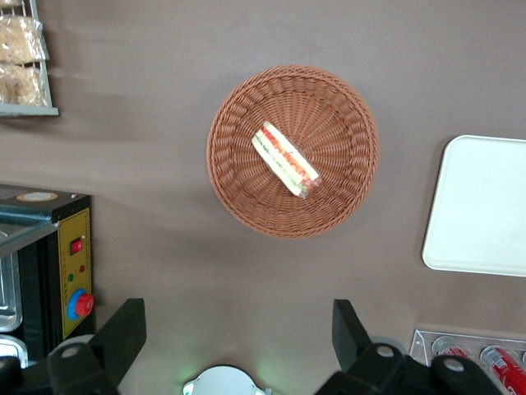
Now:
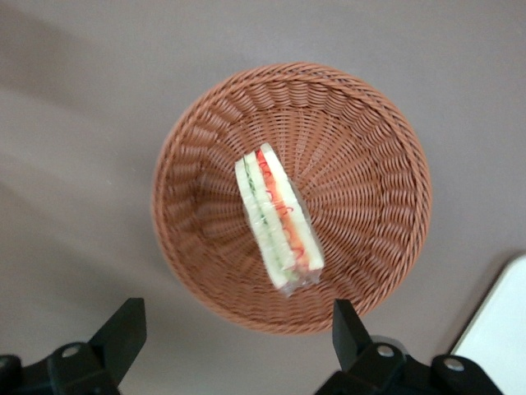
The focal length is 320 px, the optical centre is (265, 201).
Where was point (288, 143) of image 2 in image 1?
[279, 117]
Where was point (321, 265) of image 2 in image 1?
[317, 175]
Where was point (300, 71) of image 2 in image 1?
[272, 73]
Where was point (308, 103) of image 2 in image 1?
[283, 89]
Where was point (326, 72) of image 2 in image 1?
[287, 68]
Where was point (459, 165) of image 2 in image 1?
[391, 95]
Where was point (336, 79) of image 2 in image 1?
[294, 70]
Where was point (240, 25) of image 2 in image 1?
[227, 56]
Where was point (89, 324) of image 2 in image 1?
[191, 274]
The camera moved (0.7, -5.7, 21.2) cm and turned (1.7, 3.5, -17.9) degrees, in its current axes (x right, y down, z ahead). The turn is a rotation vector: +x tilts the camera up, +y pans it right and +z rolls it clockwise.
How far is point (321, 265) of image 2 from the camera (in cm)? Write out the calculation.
Same point in image 1: (317, 175)
Lens distortion: small
Without the rotation = (317, 175) rotated by (-1.7, -3.5, 17.9) degrees = (301, 199)
Parallax in y = 199 − 265 = -66 px
Pixels from centre = 199 − 201 = -2 px
Depth = (focal length × move down − pixels from centre × move ahead) ÷ parallax = (320 × (-5.7) − (-2) × 21.2) ÷ (-66) = (-1824 − (-42.4)) ÷ (-66) = -1781.6 ÷ (-66) = 27.0 cm
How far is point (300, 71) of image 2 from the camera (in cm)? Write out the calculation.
Same point in image 1: (272, 73)
Lens distortion: small
Without the rotation = (272, 73) rotated by (-1.7, -3.5, 17.9) degrees = (290, 89)
Parallax in y = 89 − 71 = 18 px
Pixels from centre = 89 − 201 = -112 px
Depth = (focal length × move down − pixels from centre × move ahead) ÷ parallax = (320 × (-5.7) − (-112) × 21.2) ÷ 18 = (-1824 − (-2374.4)) ÷ 18 = 550.4 ÷ 18 = 30.6 cm
